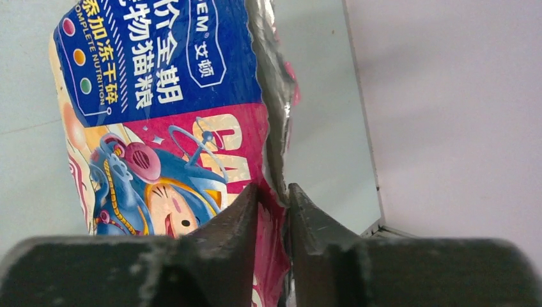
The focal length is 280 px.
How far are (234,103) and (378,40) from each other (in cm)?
52.9

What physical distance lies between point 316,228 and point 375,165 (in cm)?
64.0

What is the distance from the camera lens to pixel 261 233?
0.131 m

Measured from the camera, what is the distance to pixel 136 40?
16.7 cm

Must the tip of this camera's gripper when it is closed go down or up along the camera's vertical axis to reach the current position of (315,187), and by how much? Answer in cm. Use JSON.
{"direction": "down", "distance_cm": 4.9}

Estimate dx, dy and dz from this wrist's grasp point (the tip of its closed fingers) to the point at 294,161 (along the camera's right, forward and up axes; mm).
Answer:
(40, 373, 4)

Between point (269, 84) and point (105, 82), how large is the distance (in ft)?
0.429

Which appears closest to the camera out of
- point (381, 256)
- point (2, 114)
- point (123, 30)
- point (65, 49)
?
point (381, 256)

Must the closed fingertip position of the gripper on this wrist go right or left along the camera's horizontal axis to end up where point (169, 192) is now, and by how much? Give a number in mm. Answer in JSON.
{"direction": "left", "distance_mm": 66}

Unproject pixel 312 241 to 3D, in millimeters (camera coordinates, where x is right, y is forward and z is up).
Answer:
(10, 74, -23)

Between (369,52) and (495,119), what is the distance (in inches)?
10.39

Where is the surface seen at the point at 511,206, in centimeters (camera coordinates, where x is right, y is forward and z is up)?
(42.8, 49.1, -9.4)

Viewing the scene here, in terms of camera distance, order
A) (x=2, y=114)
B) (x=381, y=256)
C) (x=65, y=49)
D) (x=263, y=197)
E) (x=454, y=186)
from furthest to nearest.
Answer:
(x=454, y=186), (x=2, y=114), (x=65, y=49), (x=263, y=197), (x=381, y=256)

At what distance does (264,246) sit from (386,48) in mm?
546

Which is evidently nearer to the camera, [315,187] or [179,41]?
[179,41]

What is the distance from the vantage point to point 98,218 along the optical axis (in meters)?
0.239

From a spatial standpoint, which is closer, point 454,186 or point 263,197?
point 263,197

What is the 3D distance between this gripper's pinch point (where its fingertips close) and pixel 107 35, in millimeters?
146

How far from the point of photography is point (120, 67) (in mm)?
177

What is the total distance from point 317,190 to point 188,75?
458mm

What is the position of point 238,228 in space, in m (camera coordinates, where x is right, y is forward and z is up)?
(-0.011, 0.087, -0.024)

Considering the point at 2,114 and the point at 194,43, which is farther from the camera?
the point at 2,114

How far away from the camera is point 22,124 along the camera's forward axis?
0.296m

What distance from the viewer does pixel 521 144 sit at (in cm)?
44.6

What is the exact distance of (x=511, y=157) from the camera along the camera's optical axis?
0.462 m

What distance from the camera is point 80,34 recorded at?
0.184 m

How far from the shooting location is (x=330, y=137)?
0.575m
